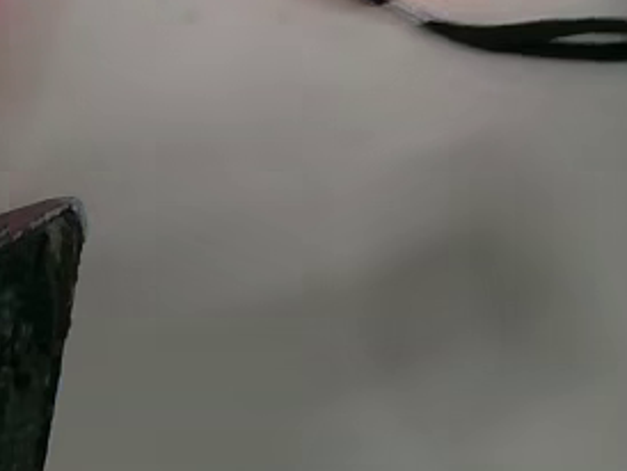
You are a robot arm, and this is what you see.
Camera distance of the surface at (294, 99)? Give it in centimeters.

15.7 centimeters

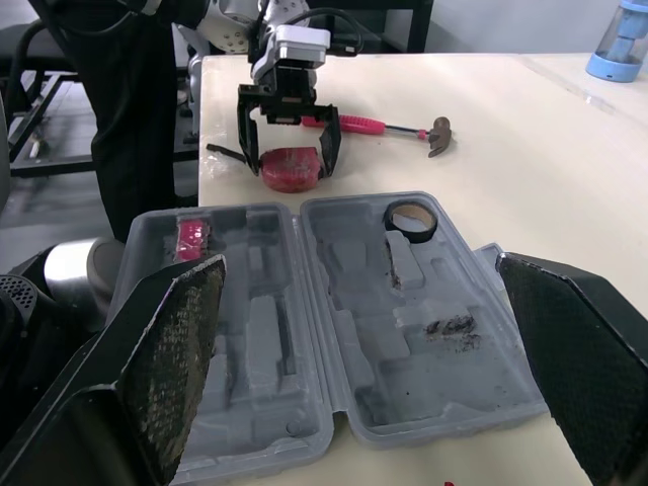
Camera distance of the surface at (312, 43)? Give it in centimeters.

33.4 centimeters

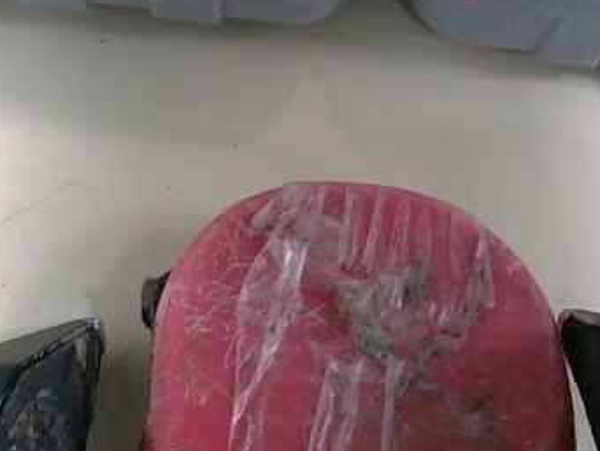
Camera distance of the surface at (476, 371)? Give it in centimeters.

8.7 centimeters

